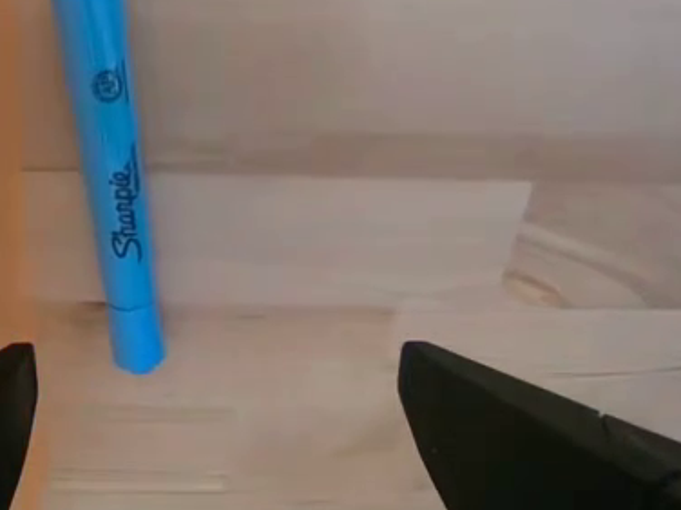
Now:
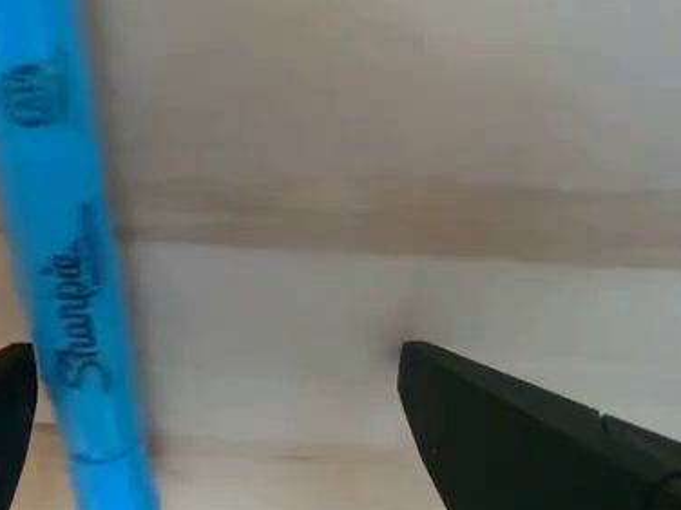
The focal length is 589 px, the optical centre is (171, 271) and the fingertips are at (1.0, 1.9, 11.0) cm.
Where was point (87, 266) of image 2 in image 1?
[133, 180]
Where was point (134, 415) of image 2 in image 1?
[153, 283]
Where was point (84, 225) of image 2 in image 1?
[132, 156]
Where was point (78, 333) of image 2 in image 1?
[126, 221]
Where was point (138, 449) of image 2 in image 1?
[154, 306]
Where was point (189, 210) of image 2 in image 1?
[190, 153]
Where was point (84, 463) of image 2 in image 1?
[119, 311]
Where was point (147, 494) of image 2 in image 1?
[158, 338]
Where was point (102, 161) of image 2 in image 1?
[139, 125]
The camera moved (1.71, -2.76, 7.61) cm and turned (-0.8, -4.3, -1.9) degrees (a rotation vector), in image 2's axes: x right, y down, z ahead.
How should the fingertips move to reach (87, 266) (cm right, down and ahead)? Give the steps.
In image 1: (133, 180)
Lens distortion: small
With the camera's turn undone = (133, 180) rotated by (0.8, 4.3, 1.9) degrees = (180, 171)
Parallax in y = 171 − 266 = -95 px
Pixels from centre = 171 − 271 = -100 px
Depth = (focal length × move down − pixels from centre × move ahead) ÷ parallax = (589 × (-2.76) − (-100) × 7.61) ÷ (-95) = (-1625.64 − (-761)) ÷ (-95) = -864.64 ÷ (-95) = 9.1 cm
Right of the camera = (x − centre x) × depth ÷ focal length = (87 − 171) × 9.1 ÷ 589 = -1.3 cm
Down from the camera = (y − centre y) × depth ÷ focal length = (266 − 271) × 9.1 ÷ 589 = -0.1 cm
From the fingertips = (right, down, depth) − fingertips = (-1.3, -0.1, 9.1) − (1.0, 1.9, 11.0) = (-2.3, -2.0, -1.9) cm
Between the fingers? no
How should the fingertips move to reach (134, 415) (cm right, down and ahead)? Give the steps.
In image 1: (153, 283)
Lens distortion: small
With the camera's turn undone = (153, 283) rotated by (0.8, 4.3, 1.9) degrees = (197, 275)
Parallax in y = 275 − 415 = -140 px
Pixels from centre = 275 − 271 = 4 px
Depth = (focal length × move down − pixels from centre × move ahead) ÷ parallax = (589 × (-2.76) − 4 × 7.61) ÷ (-140) = (-1625.64 − 30.44) ÷ (-140) = -1656.08 ÷ (-140) = 11.8 cm
Right of the camera = (x − centre x) × depth ÷ focal length = (134 − 171) × 11.8 ÷ 589 = -0.7 cm
Down from the camera = (y − centre y) × depth ÷ focal length = (415 − 271) × 11.8 ÷ 589 = 2.9 cm
From the fingertips = (right, down, depth) − fingertips = (-0.7, 2.9, 11.8) − (1.0, 1.9, 11.0) = (-1.7, 1.0, 0.8) cm
Between the fingers? maybe
